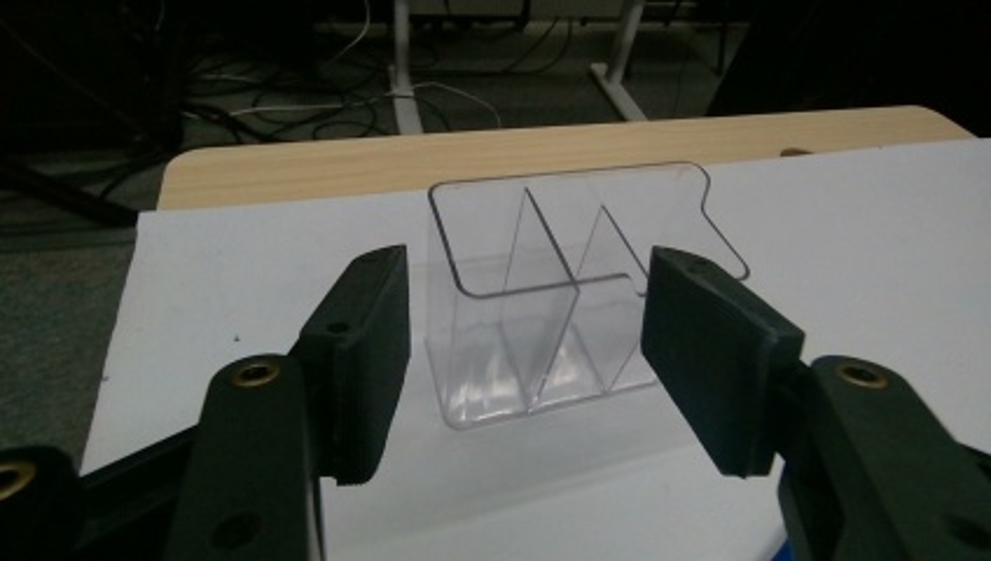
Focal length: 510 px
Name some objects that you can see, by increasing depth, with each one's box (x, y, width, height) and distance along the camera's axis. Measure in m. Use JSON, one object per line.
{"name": "white paper sheet", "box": [84, 140, 907, 419], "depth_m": 0.365}
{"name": "black cable", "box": [180, 101, 100, 42], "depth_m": 1.471}
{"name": "black cable", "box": [185, 70, 95, 28], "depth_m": 1.620}

